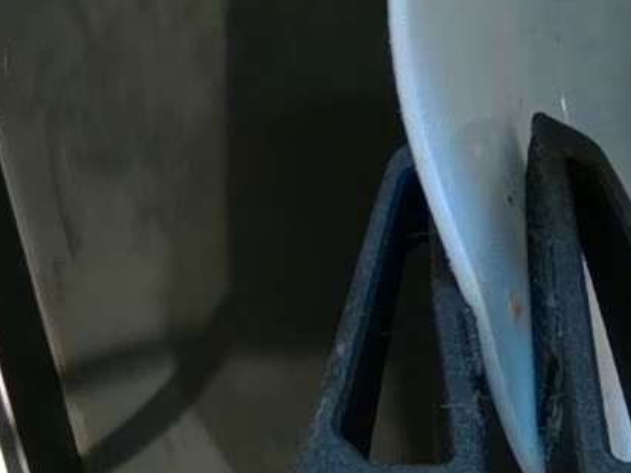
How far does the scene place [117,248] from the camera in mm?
184

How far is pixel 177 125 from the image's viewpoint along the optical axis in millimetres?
172

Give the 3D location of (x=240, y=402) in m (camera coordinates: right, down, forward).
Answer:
(-0.013, 0.031, 0.185)

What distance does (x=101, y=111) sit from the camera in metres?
0.176

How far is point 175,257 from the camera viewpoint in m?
0.181

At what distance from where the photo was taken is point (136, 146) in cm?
17.6

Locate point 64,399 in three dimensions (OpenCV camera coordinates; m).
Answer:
(-0.048, 0.032, 0.198)

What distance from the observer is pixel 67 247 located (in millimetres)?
188

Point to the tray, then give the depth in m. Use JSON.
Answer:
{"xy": [116, 31], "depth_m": 0.170}

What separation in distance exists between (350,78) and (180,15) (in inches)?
1.21

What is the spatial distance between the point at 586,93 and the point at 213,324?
81 millimetres

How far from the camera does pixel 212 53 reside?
0.542ft

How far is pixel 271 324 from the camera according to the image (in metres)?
0.178

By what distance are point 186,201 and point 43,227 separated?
0.030 metres

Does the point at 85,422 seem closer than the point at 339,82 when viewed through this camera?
No

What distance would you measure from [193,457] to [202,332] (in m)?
0.026
